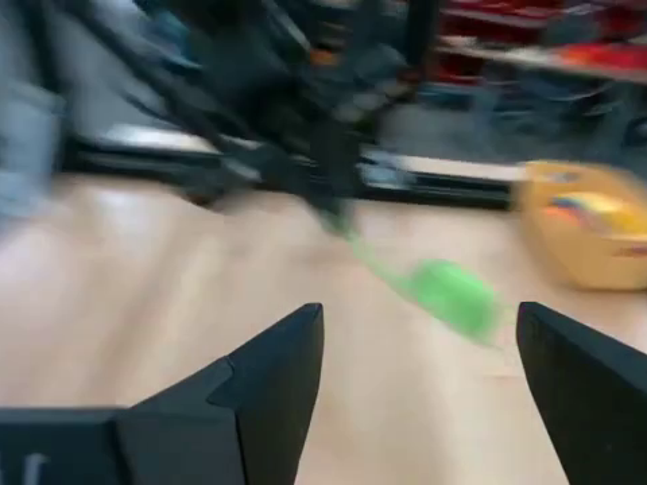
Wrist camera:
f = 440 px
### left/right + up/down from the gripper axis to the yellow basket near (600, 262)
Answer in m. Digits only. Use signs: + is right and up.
0.230, -0.124

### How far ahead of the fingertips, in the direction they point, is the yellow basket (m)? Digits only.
0.336

